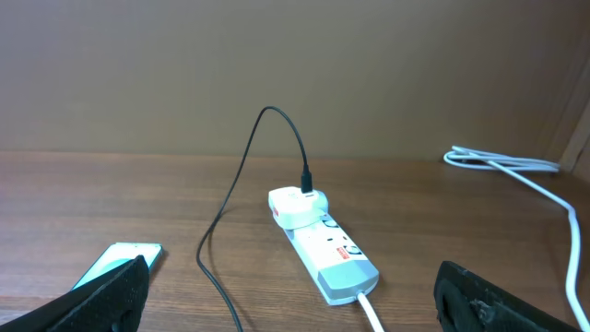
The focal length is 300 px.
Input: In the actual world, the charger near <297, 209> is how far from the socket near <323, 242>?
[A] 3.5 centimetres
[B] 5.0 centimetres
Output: B
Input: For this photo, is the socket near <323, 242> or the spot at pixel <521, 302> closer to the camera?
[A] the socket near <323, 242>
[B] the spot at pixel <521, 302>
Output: B
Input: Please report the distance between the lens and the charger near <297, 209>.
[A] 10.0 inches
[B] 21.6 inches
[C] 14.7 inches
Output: C
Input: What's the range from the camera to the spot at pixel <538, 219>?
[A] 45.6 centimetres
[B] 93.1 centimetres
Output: A
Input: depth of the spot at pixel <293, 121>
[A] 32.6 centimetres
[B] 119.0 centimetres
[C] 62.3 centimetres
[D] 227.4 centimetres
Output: C
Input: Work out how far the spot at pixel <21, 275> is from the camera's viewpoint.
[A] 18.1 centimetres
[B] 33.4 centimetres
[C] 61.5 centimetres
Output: B
